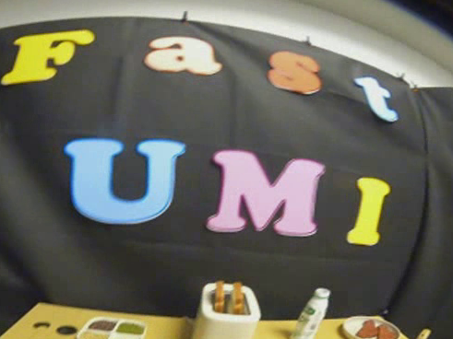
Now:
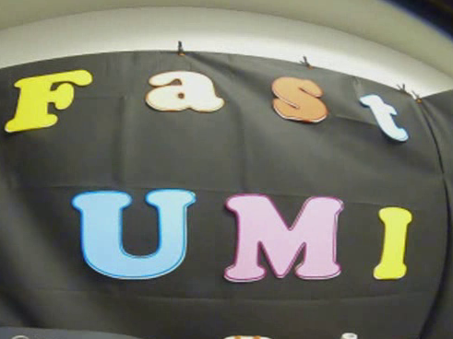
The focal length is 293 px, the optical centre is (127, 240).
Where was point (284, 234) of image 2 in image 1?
[266, 190]
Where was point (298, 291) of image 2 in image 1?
[275, 245]
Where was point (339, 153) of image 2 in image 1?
[327, 123]
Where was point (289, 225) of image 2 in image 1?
[271, 182]
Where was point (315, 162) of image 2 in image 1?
[302, 128]
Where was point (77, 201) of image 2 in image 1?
[69, 147]
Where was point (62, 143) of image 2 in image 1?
[58, 94]
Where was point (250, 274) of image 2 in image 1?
[231, 224]
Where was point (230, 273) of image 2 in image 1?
[212, 222]
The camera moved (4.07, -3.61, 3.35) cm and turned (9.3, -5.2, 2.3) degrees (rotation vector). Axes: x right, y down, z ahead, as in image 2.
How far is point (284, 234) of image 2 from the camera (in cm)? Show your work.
Same point in image 1: (266, 190)
Lens distortion: too large to triangulate
Depth ≈ 72.1 cm
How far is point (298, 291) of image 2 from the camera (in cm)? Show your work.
Same point in image 1: (275, 245)
Lens distortion: too large to triangulate
Depth ≈ 73.5 cm
